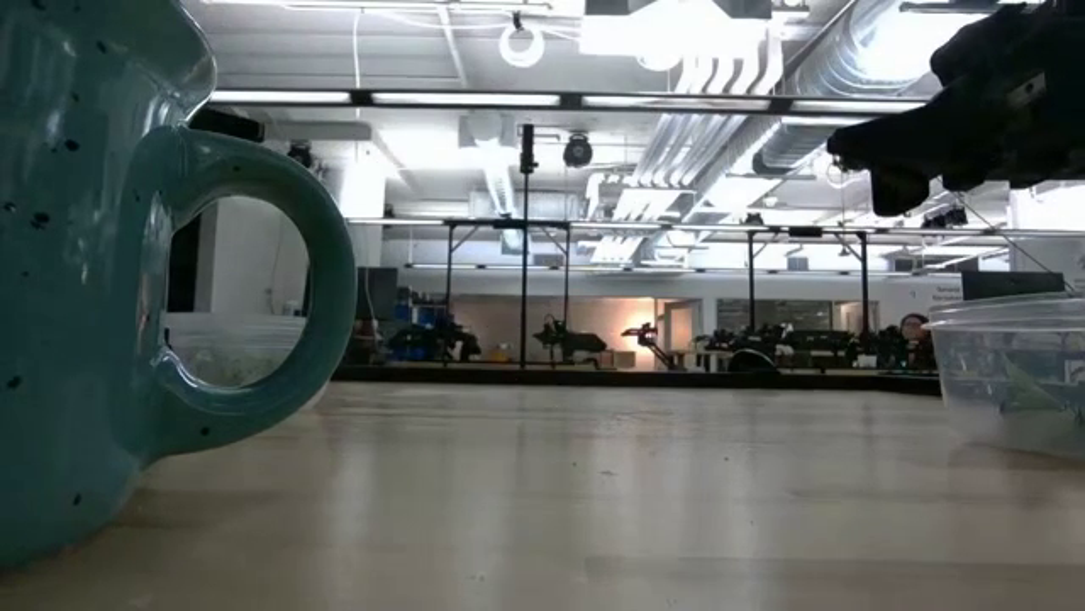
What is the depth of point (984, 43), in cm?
37.1
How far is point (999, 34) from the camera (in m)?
0.367
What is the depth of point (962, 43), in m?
0.389
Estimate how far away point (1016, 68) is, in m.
0.364
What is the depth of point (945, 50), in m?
0.404
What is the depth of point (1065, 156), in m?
0.360
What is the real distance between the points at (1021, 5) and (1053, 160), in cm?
10.1
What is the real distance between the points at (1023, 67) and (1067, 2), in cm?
7.5
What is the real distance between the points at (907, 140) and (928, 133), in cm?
1.4
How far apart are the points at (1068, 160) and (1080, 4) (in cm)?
11.6
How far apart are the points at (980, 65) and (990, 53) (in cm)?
1.2
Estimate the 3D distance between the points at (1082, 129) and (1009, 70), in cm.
5.8
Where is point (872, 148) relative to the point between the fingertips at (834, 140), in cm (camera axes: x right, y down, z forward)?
1.8, 1.0, -1.5
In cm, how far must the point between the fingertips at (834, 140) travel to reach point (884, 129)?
3.0
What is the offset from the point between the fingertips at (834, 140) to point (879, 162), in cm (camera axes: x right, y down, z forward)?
3.2, 1.5, 0.2
